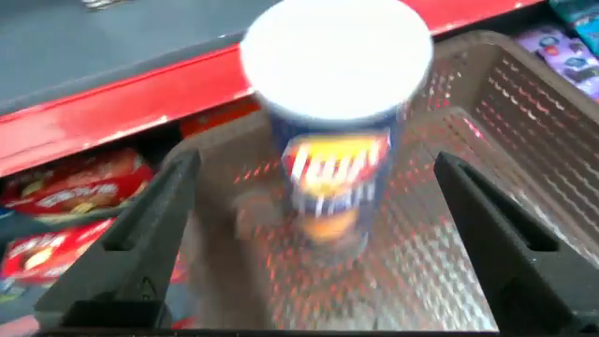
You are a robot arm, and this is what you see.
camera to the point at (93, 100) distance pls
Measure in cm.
Its depth is about 25 cm.
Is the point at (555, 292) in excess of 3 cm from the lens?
Yep.
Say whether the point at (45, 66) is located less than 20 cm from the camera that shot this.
Nope.
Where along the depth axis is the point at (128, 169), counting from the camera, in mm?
Roughly 516 mm from the viewpoint.
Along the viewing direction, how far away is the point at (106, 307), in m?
About 0.06 m from the camera.
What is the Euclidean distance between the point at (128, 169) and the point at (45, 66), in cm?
Roughly 28 cm.
